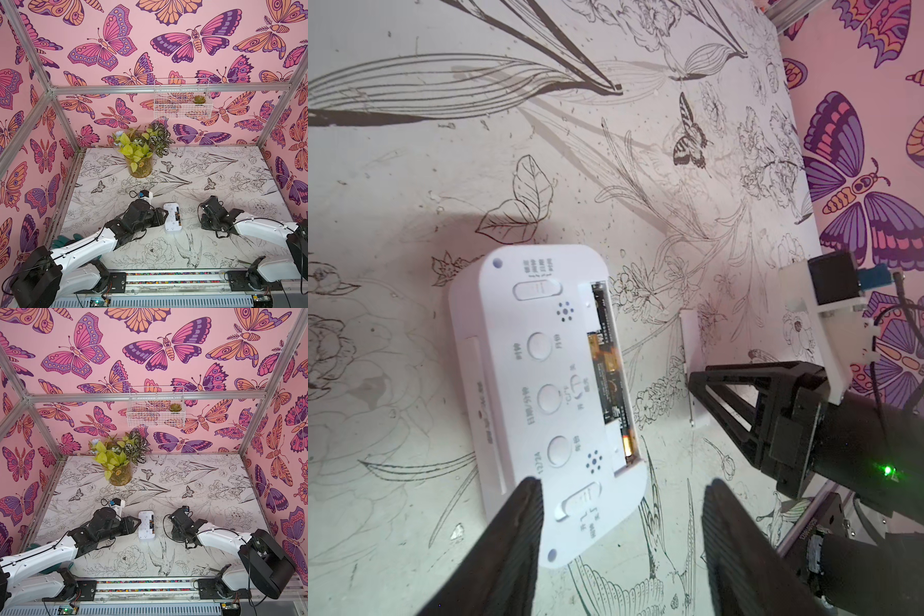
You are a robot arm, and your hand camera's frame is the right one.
The TCP must translate sideways to align with the alarm seen at (543, 385), by 3.8 centimeters left.
